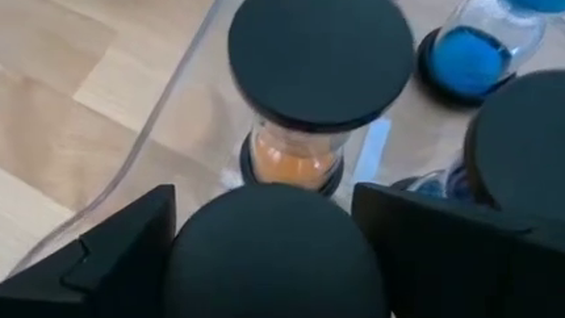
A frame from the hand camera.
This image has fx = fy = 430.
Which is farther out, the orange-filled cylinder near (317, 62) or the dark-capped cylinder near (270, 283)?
The orange-filled cylinder

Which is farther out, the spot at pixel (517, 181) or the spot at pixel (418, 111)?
The spot at pixel (418, 111)

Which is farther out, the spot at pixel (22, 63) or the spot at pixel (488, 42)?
The spot at pixel (22, 63)

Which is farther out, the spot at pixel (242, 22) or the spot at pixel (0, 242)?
The spot at pixel (0, 242)

